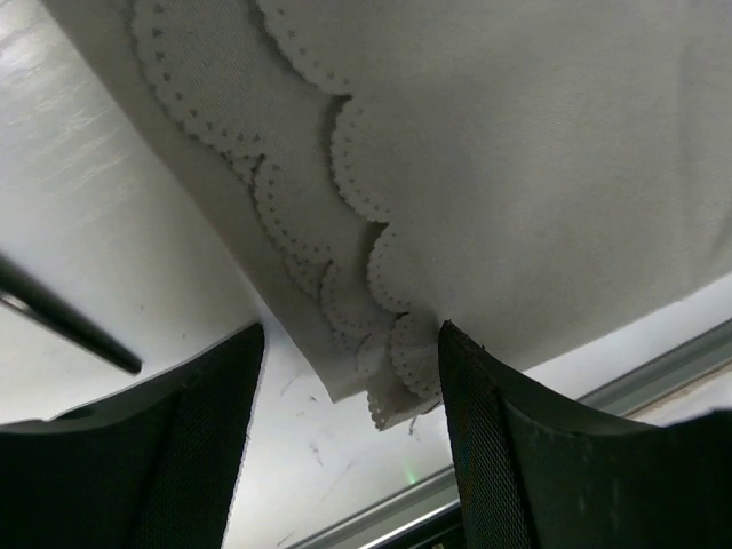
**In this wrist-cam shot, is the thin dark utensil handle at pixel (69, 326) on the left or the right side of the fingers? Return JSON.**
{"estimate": "left"}

